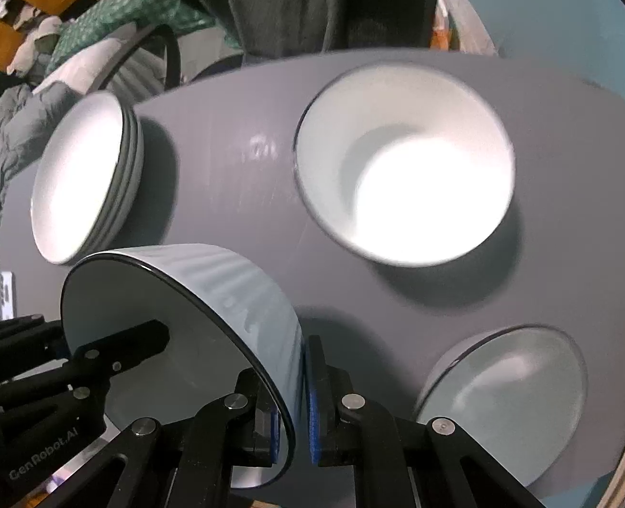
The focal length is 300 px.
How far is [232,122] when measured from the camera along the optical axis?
231mm

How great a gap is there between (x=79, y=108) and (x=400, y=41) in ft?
1.177

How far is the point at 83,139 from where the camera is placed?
245mm

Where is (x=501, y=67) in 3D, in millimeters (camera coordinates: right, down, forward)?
(168, -164, 182)

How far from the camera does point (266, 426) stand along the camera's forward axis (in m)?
0.068

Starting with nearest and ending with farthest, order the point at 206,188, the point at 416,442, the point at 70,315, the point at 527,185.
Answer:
the point at 416,442 → the point at 70,315 → the point at 527,185 → the point at 206,188

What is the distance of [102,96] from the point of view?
0.697 ft

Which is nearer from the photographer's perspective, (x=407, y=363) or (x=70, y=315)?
(x=70, y=315)

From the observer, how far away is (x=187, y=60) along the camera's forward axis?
42.23 inches

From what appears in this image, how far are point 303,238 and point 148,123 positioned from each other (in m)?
0.210

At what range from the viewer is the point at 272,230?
21.6 centimetres

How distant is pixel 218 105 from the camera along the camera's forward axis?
23.5cm

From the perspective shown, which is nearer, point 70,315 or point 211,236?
point 70,315

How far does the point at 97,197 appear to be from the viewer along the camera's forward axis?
0.826 feet

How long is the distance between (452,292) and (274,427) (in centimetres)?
15.9

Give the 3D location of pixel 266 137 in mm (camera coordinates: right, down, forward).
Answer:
(-35, -93, 223)

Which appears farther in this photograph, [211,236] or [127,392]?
[211,236]

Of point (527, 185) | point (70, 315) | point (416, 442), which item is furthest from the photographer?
point (527, 185)

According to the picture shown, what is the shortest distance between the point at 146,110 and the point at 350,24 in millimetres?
251

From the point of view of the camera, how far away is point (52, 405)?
68 mm

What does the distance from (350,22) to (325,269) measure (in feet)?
0.955

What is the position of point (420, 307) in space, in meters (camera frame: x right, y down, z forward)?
(0.073, 0.035, 0.190)

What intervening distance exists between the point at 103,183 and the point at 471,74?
36.4 cm
